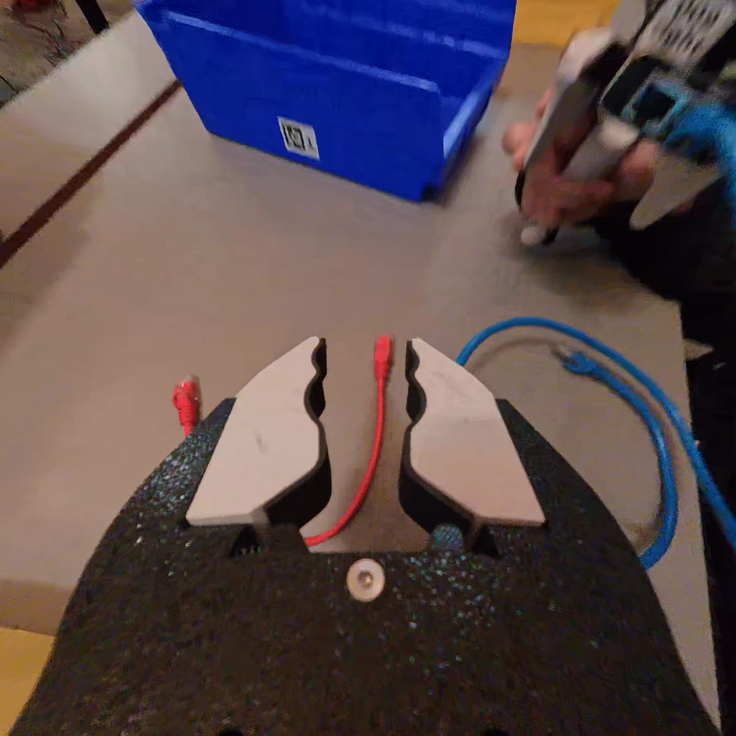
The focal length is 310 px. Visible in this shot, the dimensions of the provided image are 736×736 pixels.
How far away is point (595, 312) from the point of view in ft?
0.863

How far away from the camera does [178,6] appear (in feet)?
0.944

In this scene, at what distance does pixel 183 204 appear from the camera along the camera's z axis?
12.24 inches

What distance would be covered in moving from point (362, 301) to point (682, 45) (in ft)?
0.850

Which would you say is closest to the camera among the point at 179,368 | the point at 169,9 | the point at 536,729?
the point at 536,729

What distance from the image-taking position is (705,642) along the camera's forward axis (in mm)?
175

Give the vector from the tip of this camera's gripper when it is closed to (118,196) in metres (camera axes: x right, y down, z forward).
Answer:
(-0.253, -0.163, 0.171)

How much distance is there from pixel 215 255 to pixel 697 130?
1.025 feet

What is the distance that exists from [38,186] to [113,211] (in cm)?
9.5

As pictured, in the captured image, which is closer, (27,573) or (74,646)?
(74,646)

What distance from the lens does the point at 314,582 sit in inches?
1.92

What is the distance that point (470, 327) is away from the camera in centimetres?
25.7

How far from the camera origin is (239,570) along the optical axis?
5.0 cm

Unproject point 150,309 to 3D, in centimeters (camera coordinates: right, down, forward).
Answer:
(-18.4, -5.0, 26.2)

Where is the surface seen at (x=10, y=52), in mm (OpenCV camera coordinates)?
(-2053, -1815, 1775)

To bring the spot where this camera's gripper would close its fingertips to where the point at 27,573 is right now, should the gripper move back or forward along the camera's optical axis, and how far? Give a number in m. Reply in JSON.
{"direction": "forward", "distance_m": 0.044}

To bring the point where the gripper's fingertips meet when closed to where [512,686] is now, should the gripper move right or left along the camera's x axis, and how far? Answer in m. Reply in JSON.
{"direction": "right", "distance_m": 0.019}

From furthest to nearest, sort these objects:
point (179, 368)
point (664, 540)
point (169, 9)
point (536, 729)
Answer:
1. point (169, 9)
2. point (179, 368)
3. point (664, 540)
4. point (536, 729)

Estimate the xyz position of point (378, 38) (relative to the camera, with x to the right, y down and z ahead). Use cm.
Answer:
(1.2, -39.0, 36.5)

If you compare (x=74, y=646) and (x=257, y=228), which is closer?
(x=74, y=646)

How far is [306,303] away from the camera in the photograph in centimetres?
26.6

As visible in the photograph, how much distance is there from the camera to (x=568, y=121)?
0.171 m

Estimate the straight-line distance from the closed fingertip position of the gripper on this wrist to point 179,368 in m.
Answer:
0.176

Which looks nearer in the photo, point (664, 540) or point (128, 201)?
point (664, 540)

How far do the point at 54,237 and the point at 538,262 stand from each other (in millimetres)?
455

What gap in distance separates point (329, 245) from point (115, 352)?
20.0 cm

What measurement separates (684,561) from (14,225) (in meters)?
0.603
